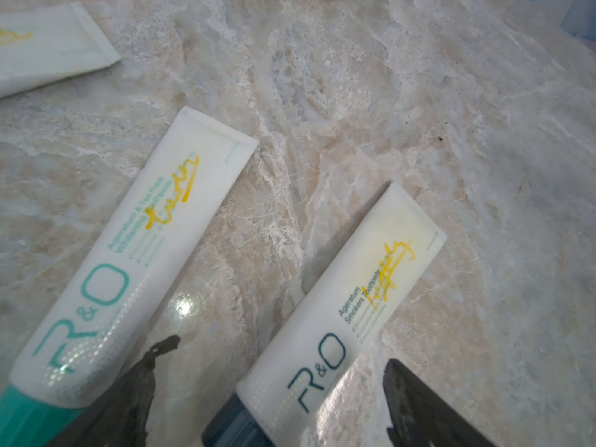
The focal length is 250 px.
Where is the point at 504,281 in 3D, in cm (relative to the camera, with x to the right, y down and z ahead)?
(13.8, 3.6, 18.5)

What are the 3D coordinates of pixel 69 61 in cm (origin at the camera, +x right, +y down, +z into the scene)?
(-12.4, -8.3, 12.3)

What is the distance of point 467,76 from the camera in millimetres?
239

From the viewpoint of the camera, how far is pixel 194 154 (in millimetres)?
128

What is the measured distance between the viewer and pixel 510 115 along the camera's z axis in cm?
24.0

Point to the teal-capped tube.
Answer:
(134, 247)

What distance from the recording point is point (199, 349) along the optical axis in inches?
4.49

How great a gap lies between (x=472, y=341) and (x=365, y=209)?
0.098m

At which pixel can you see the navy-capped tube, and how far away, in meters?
[343, 309], 0.123 meters

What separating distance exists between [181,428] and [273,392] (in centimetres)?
4.6

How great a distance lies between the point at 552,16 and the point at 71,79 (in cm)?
47.9

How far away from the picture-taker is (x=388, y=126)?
7.58 inches

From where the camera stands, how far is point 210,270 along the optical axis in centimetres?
12.5

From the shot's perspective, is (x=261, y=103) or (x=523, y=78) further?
(x=523, y=78)

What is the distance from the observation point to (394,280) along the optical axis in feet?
0.465

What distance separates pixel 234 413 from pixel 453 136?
8.98 inches

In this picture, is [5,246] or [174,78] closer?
[5,246]

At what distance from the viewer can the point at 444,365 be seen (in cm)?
15.3

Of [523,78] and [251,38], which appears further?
[523,78]
